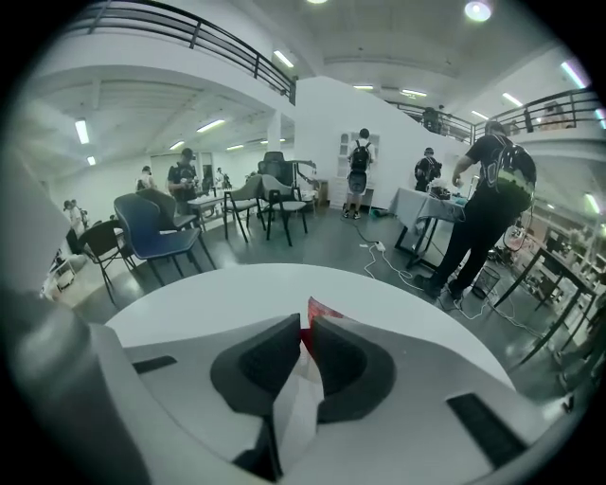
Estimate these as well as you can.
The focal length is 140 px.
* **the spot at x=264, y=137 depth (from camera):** 440.5 cm
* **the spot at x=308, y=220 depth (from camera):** 263.9 cm
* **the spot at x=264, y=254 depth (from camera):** 155.5 cm
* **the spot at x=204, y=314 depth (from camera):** 14.6 cm
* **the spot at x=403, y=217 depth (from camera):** 129.3 cm
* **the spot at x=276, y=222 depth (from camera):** 248.3 cm
